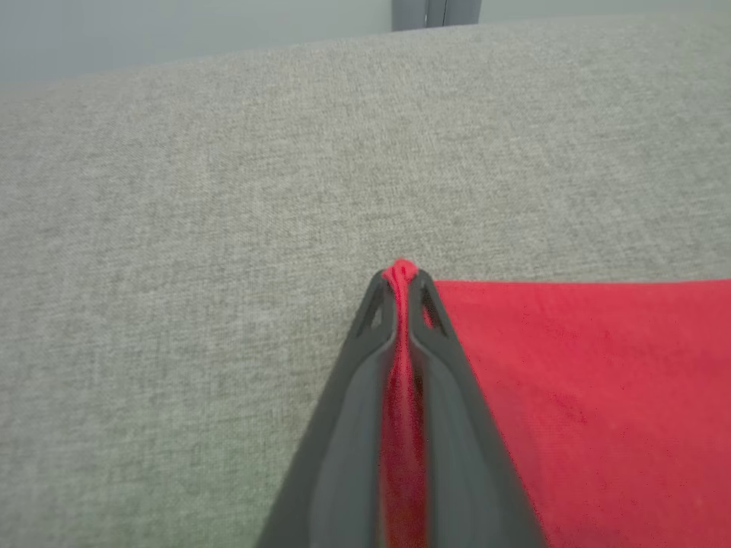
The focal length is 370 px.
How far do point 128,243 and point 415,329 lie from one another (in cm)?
9.3

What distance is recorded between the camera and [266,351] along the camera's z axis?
99 millimetres

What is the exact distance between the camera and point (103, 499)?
0.088 metres

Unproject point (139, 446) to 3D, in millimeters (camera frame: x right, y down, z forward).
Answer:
(-54, 42, 92)

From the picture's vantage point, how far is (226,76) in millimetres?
154

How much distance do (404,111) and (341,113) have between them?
0.077 ft

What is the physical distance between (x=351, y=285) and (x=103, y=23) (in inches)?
19.02

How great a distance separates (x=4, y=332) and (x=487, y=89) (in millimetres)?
177

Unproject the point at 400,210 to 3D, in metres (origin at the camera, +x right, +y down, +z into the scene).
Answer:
(0.011, -0.020, 0.115)

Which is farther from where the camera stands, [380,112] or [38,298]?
[380,112]

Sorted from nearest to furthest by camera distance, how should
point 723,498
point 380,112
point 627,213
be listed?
point 723,498
point 627,213
point 380,112

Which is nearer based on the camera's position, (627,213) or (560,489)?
(560,489)

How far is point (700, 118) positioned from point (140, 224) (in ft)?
0.654

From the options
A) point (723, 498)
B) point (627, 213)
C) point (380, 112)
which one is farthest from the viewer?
point (380, 112)

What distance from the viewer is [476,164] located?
0.397ft

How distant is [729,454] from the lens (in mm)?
81

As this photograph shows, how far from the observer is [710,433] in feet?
0.272

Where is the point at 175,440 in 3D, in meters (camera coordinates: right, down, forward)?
(-0.046, 0.040, 0.092)

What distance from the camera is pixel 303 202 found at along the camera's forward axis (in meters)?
0.119

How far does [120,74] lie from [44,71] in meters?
0.406

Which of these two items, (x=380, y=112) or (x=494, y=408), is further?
(x=380, y=112)

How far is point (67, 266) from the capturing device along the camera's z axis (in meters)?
0.115

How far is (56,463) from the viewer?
0.092 m
